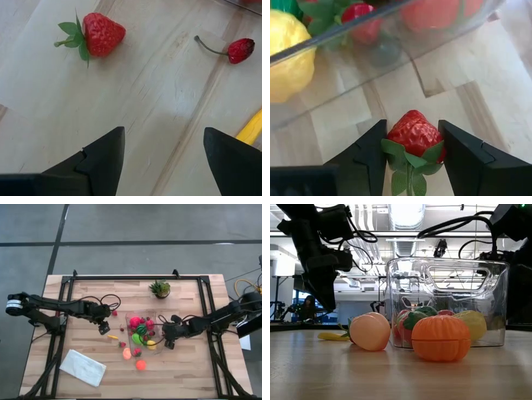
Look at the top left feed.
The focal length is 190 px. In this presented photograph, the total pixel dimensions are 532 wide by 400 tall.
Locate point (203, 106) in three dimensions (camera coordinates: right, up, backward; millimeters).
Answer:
(64, -7, -164)

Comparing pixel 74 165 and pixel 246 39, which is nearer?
pixel 74 165

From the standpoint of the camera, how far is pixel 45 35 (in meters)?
0.171

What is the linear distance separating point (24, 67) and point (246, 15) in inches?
7.94

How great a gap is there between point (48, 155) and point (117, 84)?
0.084 metres

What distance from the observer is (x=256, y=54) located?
0.164 meters

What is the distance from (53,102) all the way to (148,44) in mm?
95

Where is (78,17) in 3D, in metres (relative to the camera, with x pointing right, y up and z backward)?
(-0.045, 0.069, -0.171)

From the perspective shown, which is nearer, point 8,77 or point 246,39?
point 246,39

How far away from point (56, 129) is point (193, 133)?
0.118 m

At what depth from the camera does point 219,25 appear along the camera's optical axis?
0.545 ft

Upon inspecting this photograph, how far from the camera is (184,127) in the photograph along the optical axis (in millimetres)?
164

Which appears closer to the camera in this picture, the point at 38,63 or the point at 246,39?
the point at 246,39

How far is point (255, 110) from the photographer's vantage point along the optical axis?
162 mm

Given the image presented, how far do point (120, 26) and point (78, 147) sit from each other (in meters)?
0.107

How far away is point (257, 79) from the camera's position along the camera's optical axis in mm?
163

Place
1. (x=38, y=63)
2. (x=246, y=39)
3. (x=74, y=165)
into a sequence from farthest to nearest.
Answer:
1. (x=38, y=63)
2. (x=246, y=39)
3. (x=74, y=165)

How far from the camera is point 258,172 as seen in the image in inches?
2.28

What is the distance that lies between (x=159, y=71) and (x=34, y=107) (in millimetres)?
111

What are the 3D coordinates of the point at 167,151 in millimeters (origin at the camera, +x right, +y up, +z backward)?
(32, -47, -164)

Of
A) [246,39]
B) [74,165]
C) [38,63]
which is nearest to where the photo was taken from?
[74,165]

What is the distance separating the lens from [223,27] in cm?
16.6

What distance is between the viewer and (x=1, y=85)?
17.0cm
